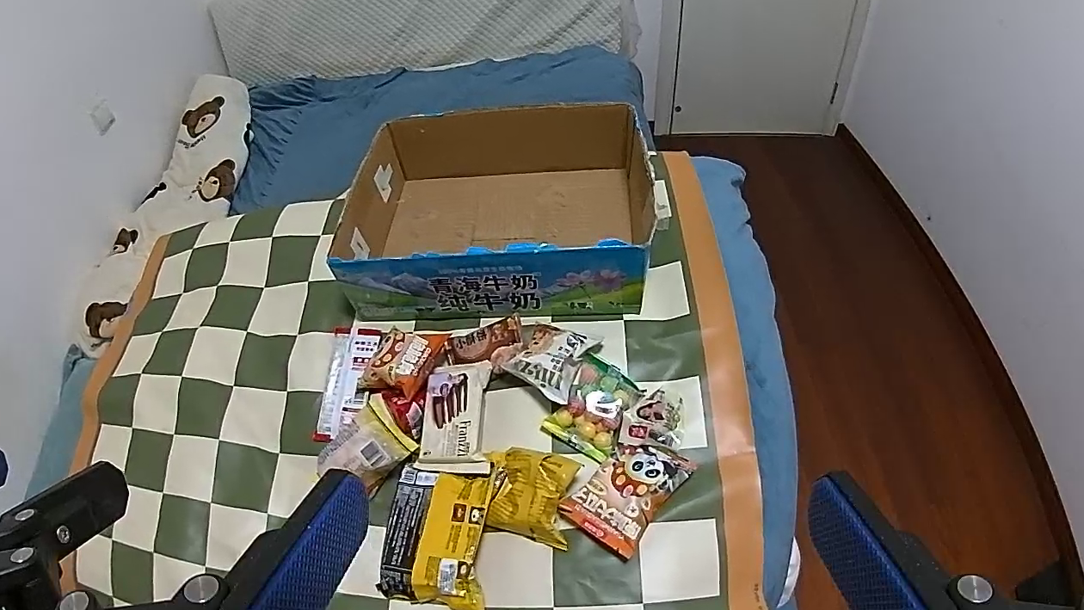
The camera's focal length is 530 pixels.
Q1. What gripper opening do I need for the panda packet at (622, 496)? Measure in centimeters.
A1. 6.7 centimeters or so.

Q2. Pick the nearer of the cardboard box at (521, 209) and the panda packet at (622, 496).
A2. The nearer one is the panda packet.

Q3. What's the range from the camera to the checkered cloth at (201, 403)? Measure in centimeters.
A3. It's about 50.3 centimeters away.

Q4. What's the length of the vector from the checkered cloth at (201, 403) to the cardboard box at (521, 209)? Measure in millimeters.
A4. About 476 millimeters.

